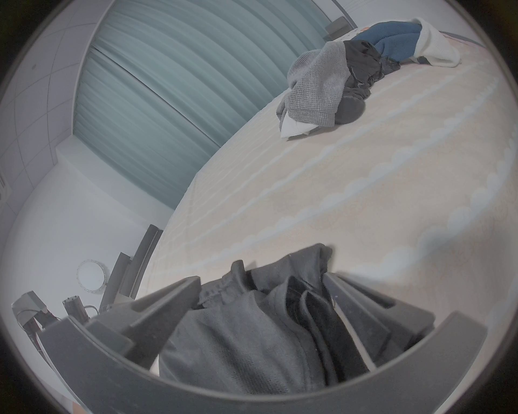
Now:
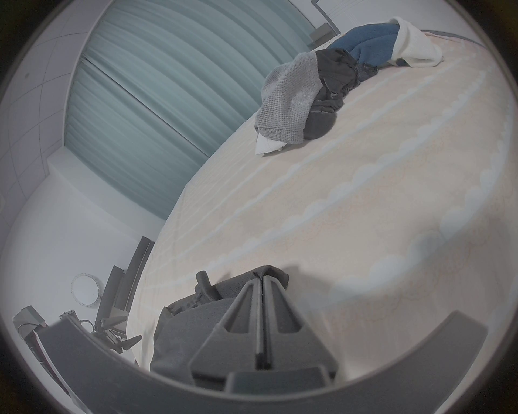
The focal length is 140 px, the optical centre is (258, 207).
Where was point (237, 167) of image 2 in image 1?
[258, 152]
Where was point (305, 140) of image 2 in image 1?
[336, 124]
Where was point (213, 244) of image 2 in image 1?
[236, 226]
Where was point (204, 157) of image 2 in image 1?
[215, 147]
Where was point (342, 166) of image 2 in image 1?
[379, 148]
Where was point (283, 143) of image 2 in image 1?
[314, 126]
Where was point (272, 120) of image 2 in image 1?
[304, 102]
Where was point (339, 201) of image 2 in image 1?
[381, 179]
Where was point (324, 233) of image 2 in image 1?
[370, 208]
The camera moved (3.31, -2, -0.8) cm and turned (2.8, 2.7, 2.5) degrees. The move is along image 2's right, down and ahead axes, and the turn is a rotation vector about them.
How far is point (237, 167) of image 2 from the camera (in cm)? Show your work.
Match in image 1: (258, 152)
Lens distortion: small
With the camera's turn undone = (258, 152) rotated by (-2.8, -2.7, -2.5) degrees = (249, 160)
Parallax in x = 249 - 237 = 12 px
Pixels from centre = 249 - 258 = -9 px
Depth = (focal length * move right - pixels from centre * move ahead) / parallax = (140 * 3.31 - (-9) * (-0.8)) / 12 = (463.4 - 7.2) / 12 = 456.2 / 12 = 38.0 cm
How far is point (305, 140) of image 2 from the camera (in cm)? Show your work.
Match in image 1: (336, 124)
Lens distortion: too large to triangulate
Depth: about 21.3 cm
